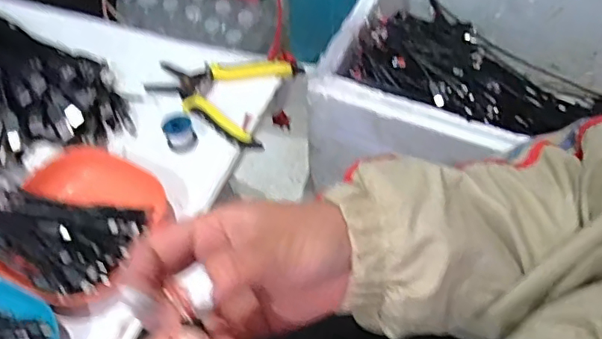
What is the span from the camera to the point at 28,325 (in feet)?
1.43

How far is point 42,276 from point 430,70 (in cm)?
45.0

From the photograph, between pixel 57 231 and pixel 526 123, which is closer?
pixel 57 231

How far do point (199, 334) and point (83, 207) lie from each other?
0.29 m

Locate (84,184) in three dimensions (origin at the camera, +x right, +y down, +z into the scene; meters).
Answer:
(-0.201, 0.014, 0.512)

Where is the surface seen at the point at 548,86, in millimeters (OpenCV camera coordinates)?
(384, -129, 852)

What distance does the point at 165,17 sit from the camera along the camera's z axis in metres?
1.13

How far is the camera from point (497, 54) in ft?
2.78

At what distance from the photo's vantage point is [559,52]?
0.81 meters

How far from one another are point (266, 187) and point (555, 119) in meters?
0.60

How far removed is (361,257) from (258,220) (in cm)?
6.0

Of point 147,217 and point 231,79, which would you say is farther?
point 231,79

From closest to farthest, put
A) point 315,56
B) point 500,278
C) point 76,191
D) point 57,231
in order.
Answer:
point 500,278
point 57,231
point 76,191
point 315,56

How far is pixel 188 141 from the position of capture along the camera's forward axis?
55.4 centimetres

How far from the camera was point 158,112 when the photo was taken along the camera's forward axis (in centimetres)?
58.5

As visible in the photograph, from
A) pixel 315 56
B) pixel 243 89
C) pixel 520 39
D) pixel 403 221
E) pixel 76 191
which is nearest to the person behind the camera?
pixel 403 221

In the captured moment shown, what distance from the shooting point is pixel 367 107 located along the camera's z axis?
60.9 centimetres

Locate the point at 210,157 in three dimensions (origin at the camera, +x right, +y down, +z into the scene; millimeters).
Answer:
(-90, -11, 544)

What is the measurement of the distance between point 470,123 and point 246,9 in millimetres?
708

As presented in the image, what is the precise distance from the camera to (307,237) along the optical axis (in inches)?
11.38

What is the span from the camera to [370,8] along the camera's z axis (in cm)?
70.6

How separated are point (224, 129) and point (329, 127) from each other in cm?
15.4

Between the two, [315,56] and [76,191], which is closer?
[76,191]
